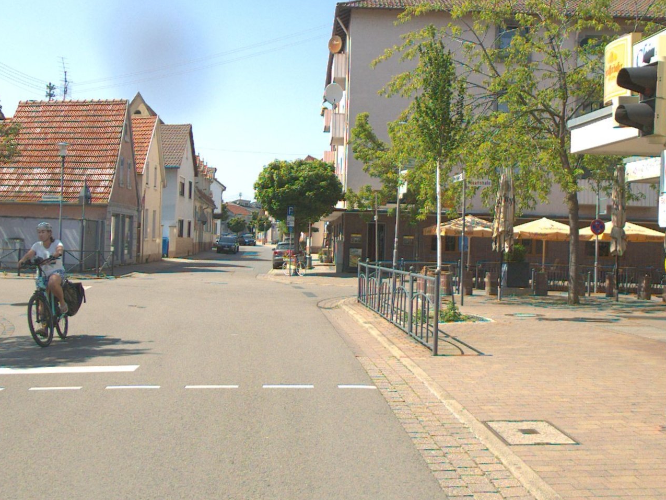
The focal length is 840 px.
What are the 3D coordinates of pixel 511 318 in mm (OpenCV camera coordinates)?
(3206, 1166, 15256)

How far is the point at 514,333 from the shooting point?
13.0 metres

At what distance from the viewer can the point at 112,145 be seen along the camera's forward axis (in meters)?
38.9

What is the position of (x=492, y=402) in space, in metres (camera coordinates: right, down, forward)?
(1.43, 1.30, 7.63)

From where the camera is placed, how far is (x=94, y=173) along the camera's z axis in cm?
3812

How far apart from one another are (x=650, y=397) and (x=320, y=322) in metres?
8.44

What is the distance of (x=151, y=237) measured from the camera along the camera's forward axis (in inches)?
1875

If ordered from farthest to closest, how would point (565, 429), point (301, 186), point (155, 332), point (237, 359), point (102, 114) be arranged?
point (102, 114) → point (301, 186) → point (155, 332) → point (237, 359) → point (565, 429)

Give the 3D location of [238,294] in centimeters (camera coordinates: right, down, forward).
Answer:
(-259, 115, 2302)

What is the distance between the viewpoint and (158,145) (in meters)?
48.5

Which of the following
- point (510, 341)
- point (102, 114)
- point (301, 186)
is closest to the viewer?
point (510, 341)

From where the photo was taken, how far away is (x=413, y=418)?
7064 millimetres

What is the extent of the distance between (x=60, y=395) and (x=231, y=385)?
162cm

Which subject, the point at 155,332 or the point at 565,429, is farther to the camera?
the point at 155,332

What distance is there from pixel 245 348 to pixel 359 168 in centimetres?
2947

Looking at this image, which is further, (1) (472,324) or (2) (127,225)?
(2) (127,225)

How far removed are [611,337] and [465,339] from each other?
2.22m

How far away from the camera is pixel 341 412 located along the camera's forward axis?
7155 mm

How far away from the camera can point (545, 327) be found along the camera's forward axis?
13.9 metres

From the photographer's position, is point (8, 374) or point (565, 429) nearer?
point (565, 429)

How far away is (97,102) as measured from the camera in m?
40.6

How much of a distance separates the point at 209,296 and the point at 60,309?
9211 mm

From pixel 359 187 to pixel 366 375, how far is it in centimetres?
3164
